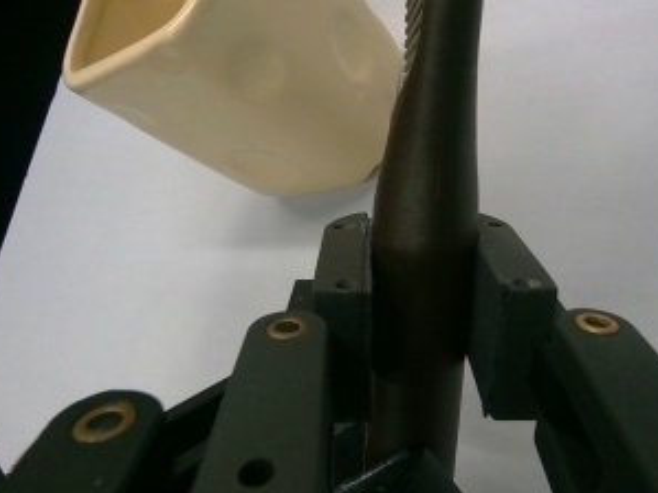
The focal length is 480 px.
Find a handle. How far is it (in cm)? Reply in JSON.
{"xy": [432, 221], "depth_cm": 9.0}
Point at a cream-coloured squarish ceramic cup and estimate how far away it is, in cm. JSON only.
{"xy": [234, 91], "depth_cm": 15.9}
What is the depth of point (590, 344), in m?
0.07
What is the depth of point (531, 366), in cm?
8.2
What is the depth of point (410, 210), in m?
0.09
